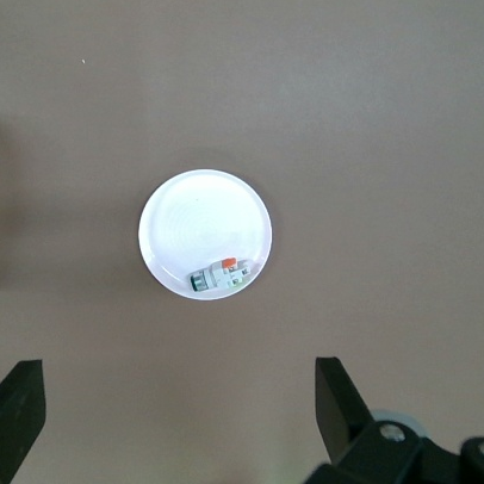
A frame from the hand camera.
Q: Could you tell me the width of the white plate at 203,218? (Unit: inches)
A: Something like 7.3 inches.
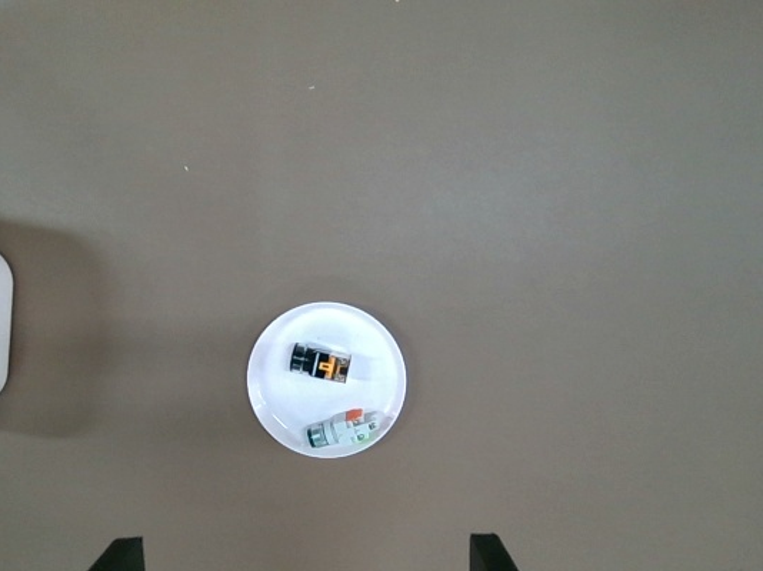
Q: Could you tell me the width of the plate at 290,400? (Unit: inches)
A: Something like 7.2 inches.
